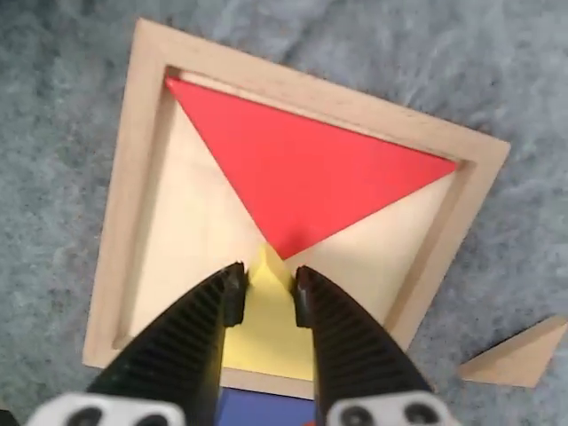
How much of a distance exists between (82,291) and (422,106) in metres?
0.136

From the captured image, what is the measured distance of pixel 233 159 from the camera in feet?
0.419

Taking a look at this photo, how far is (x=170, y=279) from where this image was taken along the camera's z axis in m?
0.148

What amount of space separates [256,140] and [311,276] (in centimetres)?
4.6

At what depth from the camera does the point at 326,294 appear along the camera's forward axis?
0.113 meters

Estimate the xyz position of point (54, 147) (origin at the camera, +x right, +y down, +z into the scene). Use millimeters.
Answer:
(-71, -19, 128)

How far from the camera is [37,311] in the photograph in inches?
5.87

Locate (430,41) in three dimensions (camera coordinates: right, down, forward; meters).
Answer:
(0.048, -0.052, 0.127)

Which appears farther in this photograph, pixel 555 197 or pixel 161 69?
pixel 555 197

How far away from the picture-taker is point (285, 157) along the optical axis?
0.422 feet

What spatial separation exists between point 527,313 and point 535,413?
2.50 inches

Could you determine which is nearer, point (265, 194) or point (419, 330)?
point (265, 194)

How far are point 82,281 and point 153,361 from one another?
0.252ft

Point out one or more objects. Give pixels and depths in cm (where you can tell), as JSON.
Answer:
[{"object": "yellow triangle", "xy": [267, 329]}, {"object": "square wooden tray", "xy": [134, 177], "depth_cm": 12.9}, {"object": "plain wooden triangle", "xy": [519, 356], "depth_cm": 17.1}, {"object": "large red triangle", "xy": [302, 173], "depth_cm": 13.1}]

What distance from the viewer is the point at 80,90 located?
0.123 meters

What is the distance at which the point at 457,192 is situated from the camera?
0.457 feet

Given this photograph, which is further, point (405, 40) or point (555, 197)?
point (555, 197)

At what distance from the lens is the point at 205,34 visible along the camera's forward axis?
12.1cm
